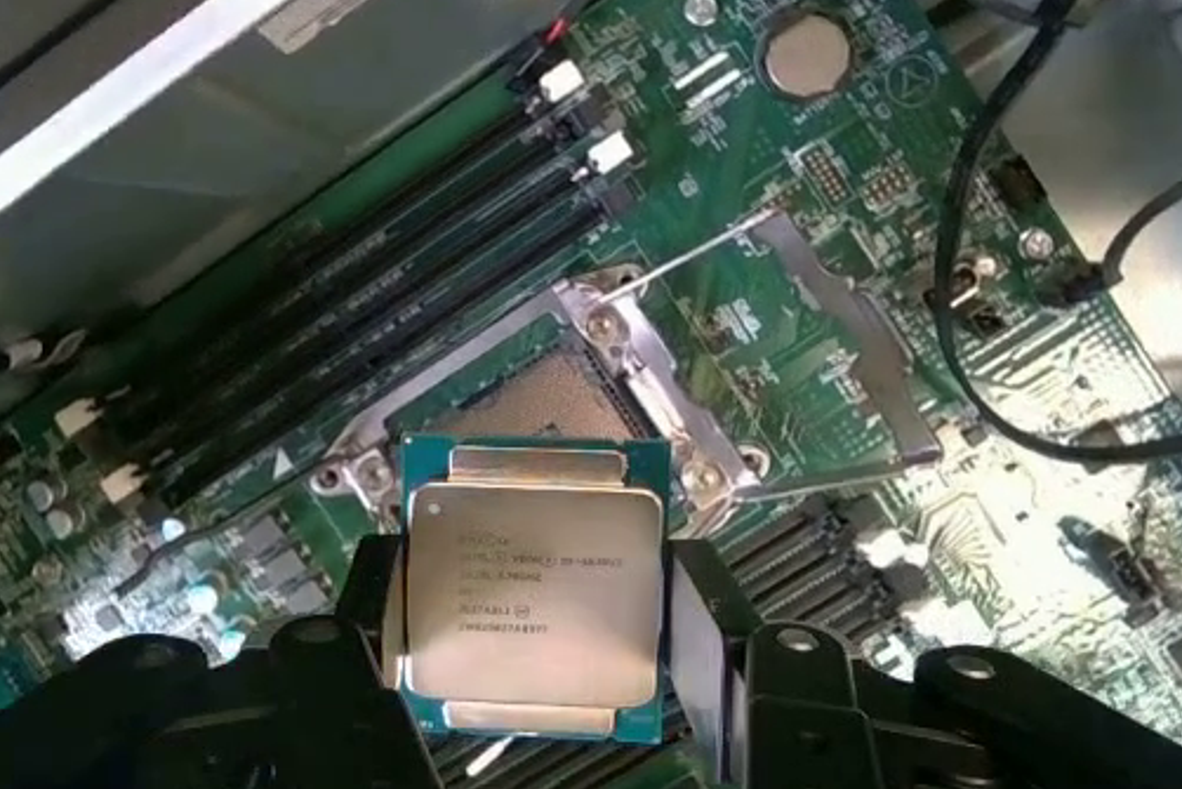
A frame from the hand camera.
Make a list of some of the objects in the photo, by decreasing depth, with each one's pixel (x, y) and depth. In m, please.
1. black memory slot: [323, 321]; 0.244 m
2. black memory slot: [326, 340]; 0.243 m
3. black memory slot: [410, 222]; 0.239 m
4. black memory slot: [756, 571]; 0.237 m
5. black memory slot: [754, 549]; 0.236 m
6. black memory slot: [811, 601]; 0.234 m
7. black memory slot: [808, 559]; 0.234 m
8. black memory slot: [862, 618]; 0.233 m
9. metal CPU socket: [535, 575]; 0.139 m

